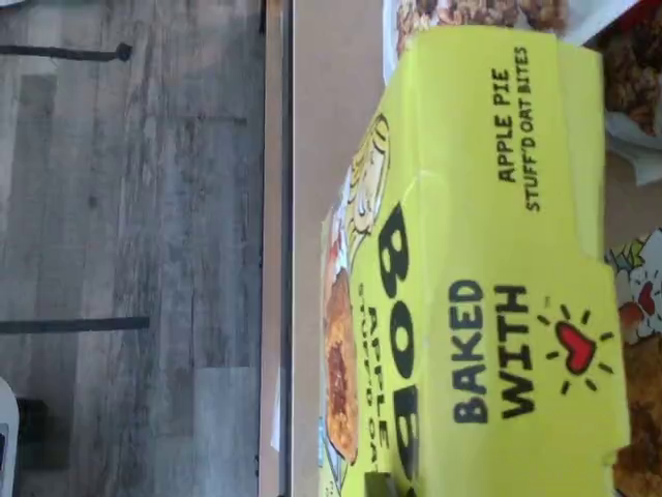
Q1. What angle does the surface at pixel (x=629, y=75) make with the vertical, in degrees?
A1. 7

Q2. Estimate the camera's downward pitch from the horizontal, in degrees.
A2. 72

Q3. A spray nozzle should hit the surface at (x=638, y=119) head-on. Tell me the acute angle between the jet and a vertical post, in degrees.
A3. 88

